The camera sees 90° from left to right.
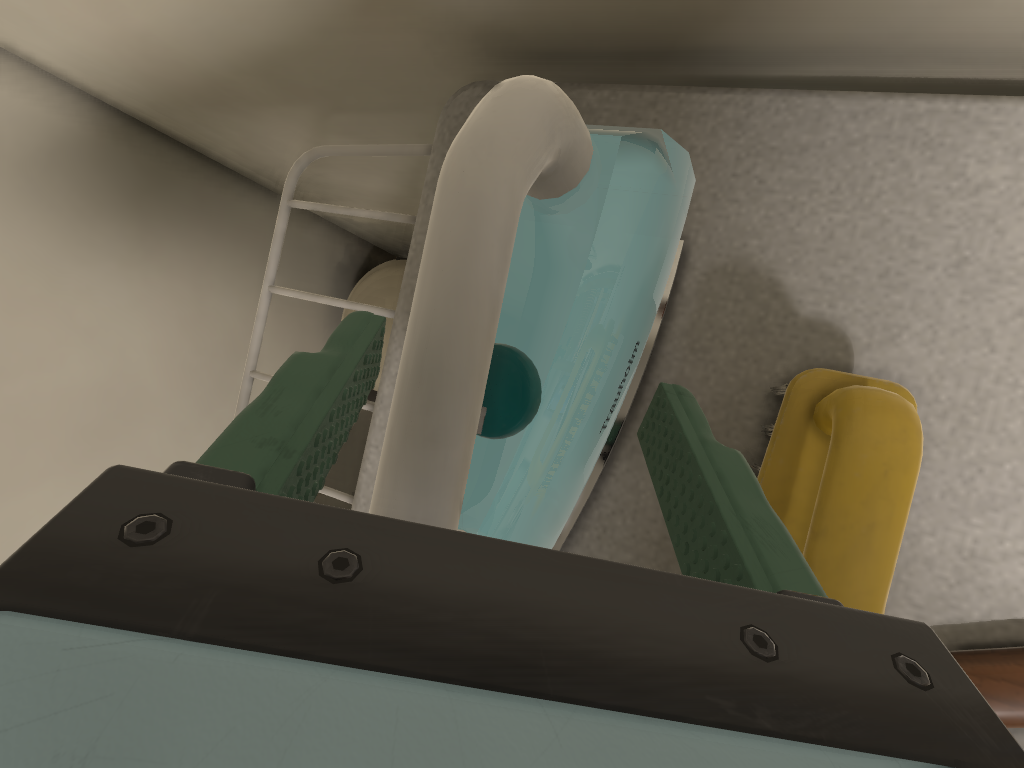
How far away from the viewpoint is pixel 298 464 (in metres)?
0.088

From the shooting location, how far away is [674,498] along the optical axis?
12.4 cm

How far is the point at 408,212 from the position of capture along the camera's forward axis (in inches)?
30.31

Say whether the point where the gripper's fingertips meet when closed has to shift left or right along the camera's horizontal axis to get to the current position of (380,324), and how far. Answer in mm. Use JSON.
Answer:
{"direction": "left", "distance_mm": 38}

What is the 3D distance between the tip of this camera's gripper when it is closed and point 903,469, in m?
0.131

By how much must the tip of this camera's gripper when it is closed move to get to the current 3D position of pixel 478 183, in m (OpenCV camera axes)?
(-0.012, -0.059, 0.003)

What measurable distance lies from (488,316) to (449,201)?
0.122ft

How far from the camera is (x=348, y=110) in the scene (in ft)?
1.524

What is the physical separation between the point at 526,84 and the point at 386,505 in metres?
0.148

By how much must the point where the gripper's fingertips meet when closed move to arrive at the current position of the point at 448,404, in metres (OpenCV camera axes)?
(-0.022, 0.008, 0.009)

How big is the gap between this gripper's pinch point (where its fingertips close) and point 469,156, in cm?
7.0

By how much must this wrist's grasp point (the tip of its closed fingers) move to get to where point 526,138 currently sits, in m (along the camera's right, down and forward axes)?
(0.003, -0.077, 0.011)

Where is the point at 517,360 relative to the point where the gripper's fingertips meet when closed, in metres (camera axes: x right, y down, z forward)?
(0.000, -0.008, 0.061)

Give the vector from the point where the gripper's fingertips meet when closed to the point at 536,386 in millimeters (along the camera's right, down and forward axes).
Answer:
(8, 3, 61)

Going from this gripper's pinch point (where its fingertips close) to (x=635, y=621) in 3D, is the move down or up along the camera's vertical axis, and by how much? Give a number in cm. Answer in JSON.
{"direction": "down", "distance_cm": 3.0}

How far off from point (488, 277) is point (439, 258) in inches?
0.64

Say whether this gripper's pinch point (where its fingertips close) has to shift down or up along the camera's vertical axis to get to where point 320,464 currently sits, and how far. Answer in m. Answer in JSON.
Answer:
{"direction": "down", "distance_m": 0.018}

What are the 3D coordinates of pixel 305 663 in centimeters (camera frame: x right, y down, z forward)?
(-1.9, 2.6, 4.7)

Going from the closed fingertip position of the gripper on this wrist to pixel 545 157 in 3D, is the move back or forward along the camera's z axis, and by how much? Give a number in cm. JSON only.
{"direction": "forward", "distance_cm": 2.3}

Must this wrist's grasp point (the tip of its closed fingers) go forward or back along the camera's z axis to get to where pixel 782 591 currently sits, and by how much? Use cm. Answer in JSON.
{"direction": "back", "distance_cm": 6.5}
